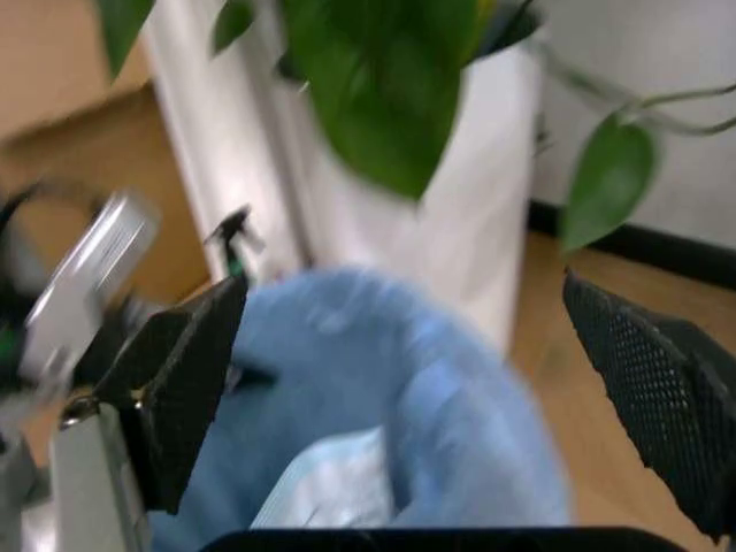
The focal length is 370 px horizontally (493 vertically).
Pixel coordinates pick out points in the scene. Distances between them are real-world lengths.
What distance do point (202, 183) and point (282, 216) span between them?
0.551 ft

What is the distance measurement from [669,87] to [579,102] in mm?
142

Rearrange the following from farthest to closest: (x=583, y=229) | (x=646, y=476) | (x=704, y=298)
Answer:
(x=704, y=298) > (x=646, y=476) > (x=583, y=229)

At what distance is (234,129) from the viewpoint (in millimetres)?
730

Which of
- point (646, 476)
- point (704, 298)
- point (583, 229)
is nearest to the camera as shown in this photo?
point (583, 229)

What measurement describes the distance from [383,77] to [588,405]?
0.508 metres

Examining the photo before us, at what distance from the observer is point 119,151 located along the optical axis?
0.783 metres

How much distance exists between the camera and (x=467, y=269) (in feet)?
1.640

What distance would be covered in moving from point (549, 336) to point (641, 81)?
0.379 m

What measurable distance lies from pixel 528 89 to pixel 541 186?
478mm

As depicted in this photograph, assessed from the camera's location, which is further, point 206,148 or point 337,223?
point 206,148

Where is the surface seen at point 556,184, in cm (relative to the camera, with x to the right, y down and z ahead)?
(43.0, -15.9, 83.4)

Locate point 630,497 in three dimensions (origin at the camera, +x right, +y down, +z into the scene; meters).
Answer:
(0.350, 0.215, 0.485)

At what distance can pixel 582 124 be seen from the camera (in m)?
0.747

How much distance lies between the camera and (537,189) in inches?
33.93

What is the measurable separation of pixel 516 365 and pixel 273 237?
518 millimetres

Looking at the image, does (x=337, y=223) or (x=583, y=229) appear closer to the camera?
(x=583, y=229)

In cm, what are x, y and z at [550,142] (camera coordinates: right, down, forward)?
(40.3, -22.3, 80.6)

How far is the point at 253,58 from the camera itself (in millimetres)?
666

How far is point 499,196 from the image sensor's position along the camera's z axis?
1.538 feet

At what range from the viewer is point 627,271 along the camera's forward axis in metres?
0.741

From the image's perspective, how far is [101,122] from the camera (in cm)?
74.9
